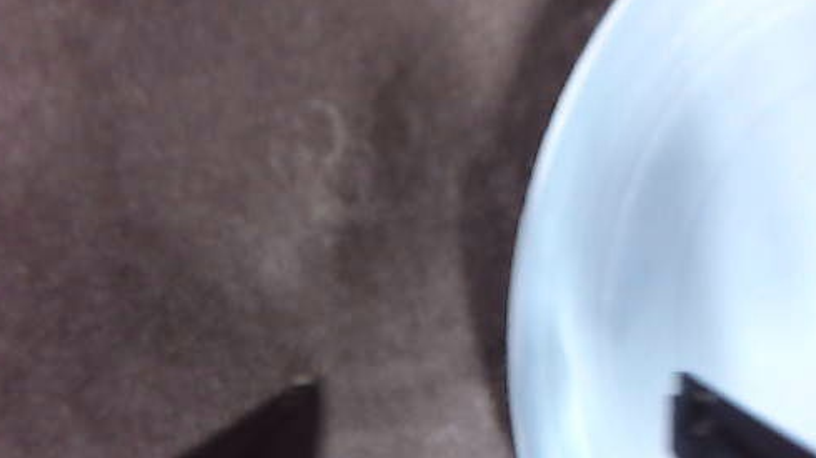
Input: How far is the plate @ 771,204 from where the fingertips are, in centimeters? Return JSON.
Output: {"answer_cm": 7.6}
